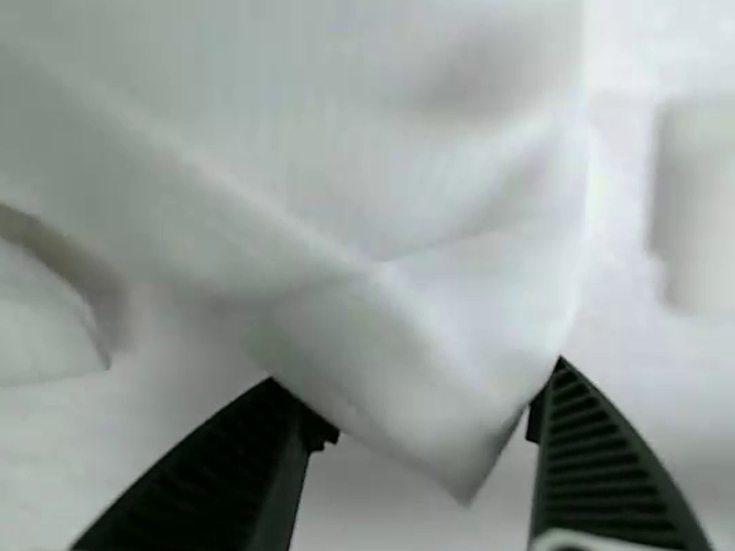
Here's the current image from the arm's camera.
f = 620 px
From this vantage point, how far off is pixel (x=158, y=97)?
12.4cm

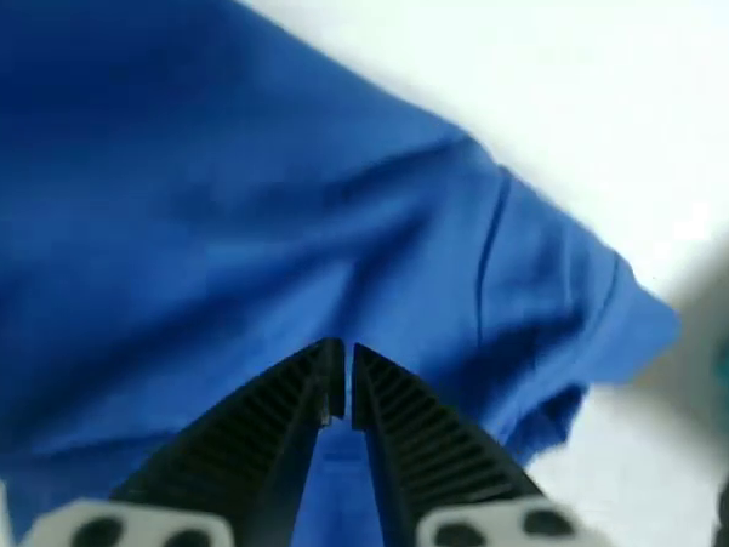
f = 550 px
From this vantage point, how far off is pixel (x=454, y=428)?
10.1cm

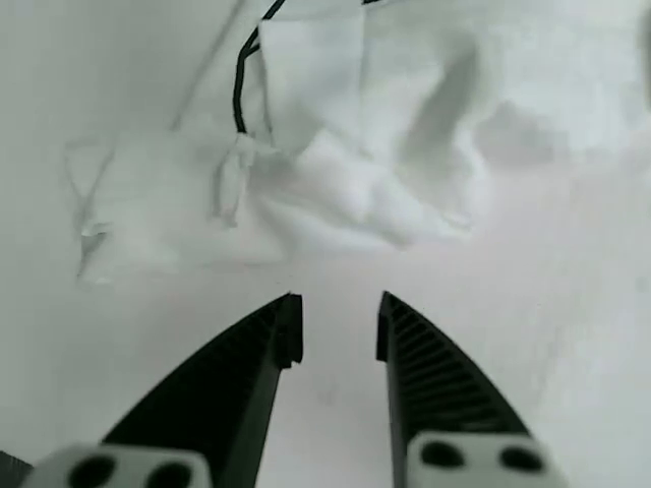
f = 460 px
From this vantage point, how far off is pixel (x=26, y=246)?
27.4cm

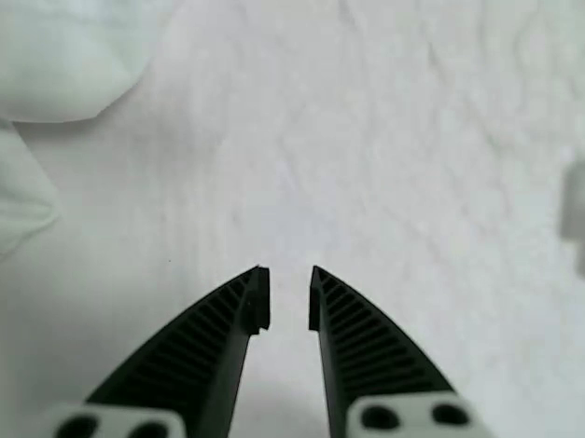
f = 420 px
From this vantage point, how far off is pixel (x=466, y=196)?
18.4cm

